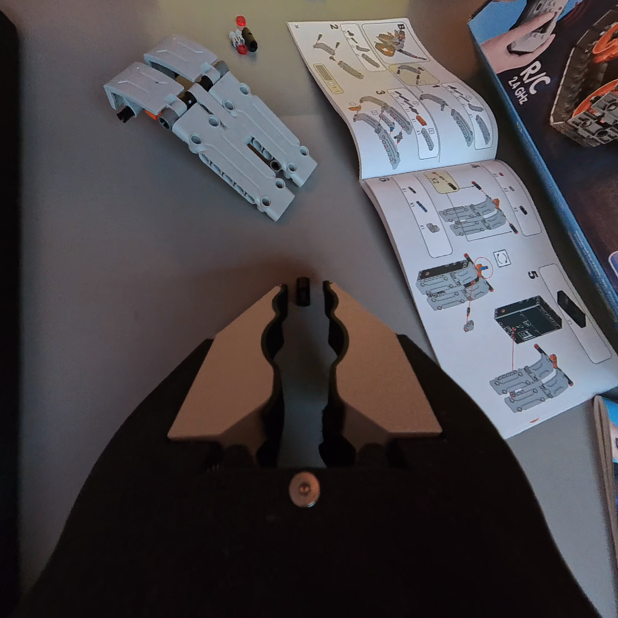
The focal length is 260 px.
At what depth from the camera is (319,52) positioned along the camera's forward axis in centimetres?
22.4

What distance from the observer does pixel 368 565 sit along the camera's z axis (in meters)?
0.04

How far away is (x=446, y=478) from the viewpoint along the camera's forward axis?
0.06 metres

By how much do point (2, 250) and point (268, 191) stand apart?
141 millimetres

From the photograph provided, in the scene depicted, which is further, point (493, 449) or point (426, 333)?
point (426, 333)

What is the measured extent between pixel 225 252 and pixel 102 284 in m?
0.07

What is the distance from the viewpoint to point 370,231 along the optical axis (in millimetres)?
178

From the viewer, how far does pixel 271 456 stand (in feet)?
0.42

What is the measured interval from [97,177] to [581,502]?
336 millimetres

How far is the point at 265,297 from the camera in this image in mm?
119

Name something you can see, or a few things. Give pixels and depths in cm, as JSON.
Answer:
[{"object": "grey brick assembly", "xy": [214, 127], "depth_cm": 14.7}, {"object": "booklet", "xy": [451, 217], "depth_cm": 18.1}, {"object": "small black peg", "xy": [303, 291], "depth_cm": 15.2}, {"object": "kit box", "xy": [568, 100], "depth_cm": 16.5}]

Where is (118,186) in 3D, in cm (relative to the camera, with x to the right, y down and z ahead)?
(-11.8, -7.6, 16.1)

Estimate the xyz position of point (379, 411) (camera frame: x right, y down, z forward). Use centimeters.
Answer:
(1.9, 2.7, 6.9)

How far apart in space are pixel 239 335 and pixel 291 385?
0.06m

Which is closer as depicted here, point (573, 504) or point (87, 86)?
point (573, 504)

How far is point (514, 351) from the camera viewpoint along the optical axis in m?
0.16

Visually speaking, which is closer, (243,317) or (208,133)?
(243,317)

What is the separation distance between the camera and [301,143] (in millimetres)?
193
